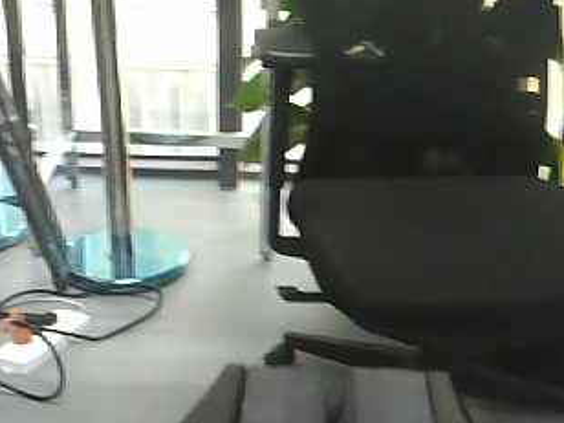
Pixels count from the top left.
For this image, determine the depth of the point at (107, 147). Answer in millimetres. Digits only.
2006
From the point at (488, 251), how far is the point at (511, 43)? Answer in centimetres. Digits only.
44.7
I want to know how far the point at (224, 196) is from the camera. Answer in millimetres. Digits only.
2595
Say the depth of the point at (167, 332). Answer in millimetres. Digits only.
1878
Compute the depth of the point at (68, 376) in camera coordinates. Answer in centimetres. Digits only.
172.7
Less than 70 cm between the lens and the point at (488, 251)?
No
